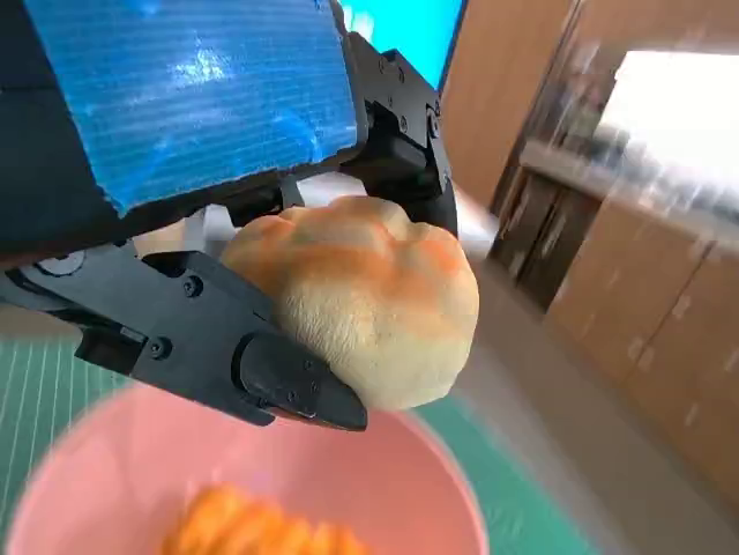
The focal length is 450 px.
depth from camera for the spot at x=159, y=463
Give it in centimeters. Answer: 24.4 centimeters or so.
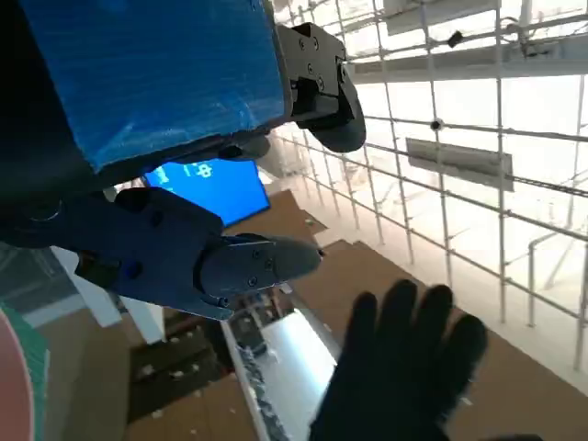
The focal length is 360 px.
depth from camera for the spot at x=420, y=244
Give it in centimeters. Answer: 384.2 centimeters or so.
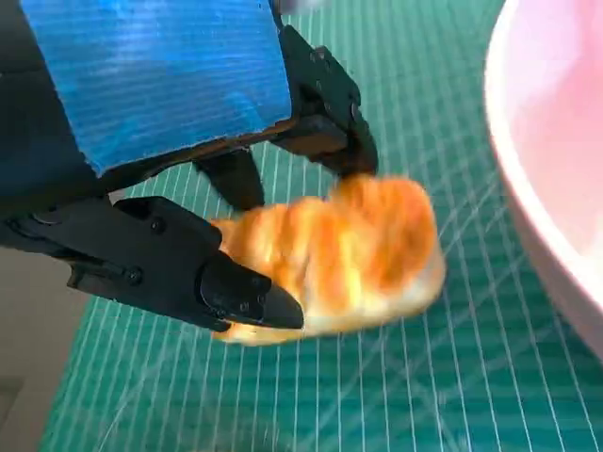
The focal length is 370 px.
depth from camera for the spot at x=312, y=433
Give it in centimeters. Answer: 15.3 centimeters or so.
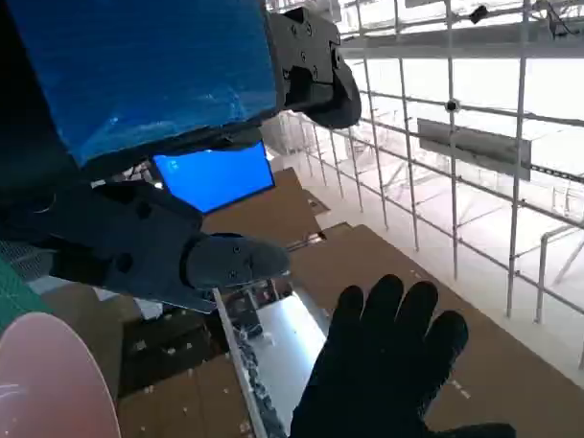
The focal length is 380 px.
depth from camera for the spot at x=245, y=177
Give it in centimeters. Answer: 122.2 centimeters or so.
